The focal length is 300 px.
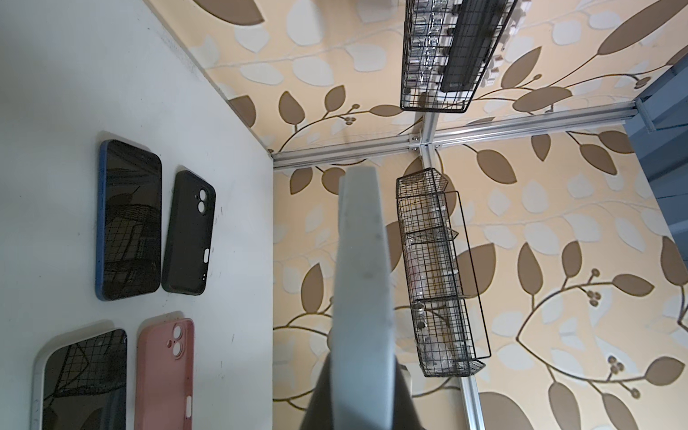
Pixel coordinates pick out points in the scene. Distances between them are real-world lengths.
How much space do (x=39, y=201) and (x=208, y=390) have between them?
30.4 cm

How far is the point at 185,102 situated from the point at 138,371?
12.90 inches

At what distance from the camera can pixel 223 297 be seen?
0.50 m

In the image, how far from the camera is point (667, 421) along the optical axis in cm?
56.6

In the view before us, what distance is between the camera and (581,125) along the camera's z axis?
2.442 feet

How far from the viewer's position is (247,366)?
54.7 cm

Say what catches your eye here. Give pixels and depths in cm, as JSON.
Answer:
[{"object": "black case", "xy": [188, 233], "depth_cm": 41.7}, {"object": "pale grey phone case", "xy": [363, 285], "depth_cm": 6.9}, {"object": "pink case", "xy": [166, 391], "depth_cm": 35.9}, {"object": "blue-edged phone", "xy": [130, 219], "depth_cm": 32.7}, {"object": "white-edged phone", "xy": [82, 400], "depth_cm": 26.5}]

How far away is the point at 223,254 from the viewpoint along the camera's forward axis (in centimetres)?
50.9

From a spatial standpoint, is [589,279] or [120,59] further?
[589,279]

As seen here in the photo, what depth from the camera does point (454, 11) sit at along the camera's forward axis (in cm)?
27.3

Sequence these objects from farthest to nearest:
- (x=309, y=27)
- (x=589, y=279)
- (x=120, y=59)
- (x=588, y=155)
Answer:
1. (x=588, y=155)
2. (x=589, y=279)
3. (x=309, y=27)
4. (x=120, y=59)

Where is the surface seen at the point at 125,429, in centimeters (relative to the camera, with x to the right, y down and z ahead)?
(-20.2, 18.6, 30.1)

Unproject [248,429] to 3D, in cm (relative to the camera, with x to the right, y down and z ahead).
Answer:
(-15.8, 33.5, 53.0)

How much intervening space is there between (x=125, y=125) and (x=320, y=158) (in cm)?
51.7

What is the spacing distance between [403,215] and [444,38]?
1.455 ft

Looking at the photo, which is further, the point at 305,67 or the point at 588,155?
the point at 588,155

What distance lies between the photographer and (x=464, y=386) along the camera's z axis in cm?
61.8

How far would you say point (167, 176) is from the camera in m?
0.40
